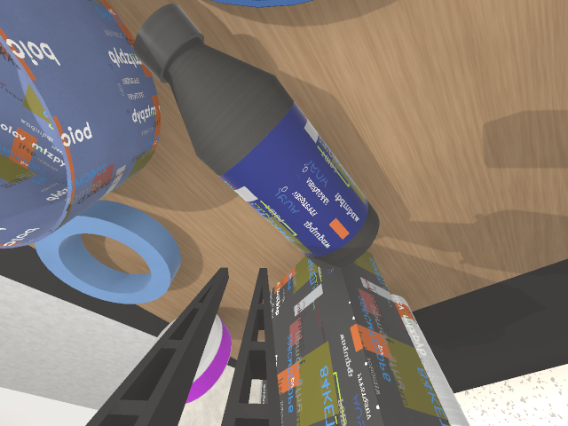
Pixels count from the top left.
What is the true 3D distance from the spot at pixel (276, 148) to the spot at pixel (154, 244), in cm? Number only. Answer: 15
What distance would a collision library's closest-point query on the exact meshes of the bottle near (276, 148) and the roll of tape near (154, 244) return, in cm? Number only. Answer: 10
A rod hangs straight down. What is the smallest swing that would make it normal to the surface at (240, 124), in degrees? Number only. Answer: 15
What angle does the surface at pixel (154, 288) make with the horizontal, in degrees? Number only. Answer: 0
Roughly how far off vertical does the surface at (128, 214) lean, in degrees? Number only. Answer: 0
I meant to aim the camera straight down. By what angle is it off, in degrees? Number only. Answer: 33
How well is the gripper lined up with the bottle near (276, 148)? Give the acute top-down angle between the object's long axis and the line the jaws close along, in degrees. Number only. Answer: 50
